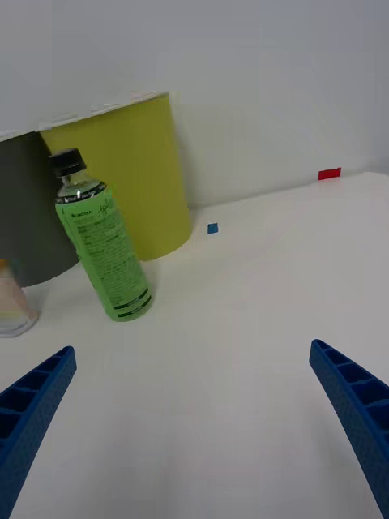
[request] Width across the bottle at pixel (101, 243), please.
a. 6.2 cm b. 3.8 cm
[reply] a
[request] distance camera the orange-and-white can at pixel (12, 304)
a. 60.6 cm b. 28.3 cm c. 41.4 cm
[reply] c
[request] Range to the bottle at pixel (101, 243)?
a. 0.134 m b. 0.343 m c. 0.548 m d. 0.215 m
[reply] b
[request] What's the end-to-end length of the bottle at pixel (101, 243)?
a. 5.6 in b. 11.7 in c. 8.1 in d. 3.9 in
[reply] c
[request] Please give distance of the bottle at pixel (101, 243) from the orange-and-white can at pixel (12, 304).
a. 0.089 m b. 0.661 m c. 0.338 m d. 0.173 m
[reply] d
